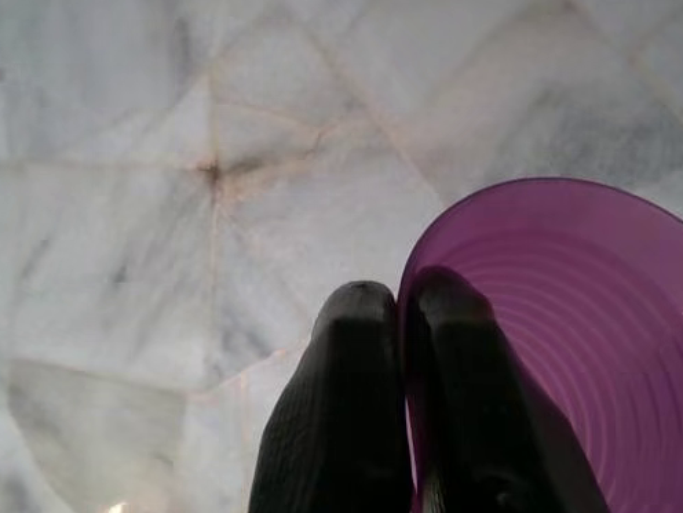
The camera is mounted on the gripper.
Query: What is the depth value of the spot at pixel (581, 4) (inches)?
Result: Maybe 25.6 in.
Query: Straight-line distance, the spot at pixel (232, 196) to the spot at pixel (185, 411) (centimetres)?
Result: It's about 32.5 cm.
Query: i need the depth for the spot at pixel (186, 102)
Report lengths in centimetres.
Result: It's about 83.4 cm away.
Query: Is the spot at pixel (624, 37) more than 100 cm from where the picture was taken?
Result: No
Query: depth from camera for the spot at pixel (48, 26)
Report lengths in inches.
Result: About 36.4 in from the camera.
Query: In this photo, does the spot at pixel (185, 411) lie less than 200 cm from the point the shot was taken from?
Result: Yes
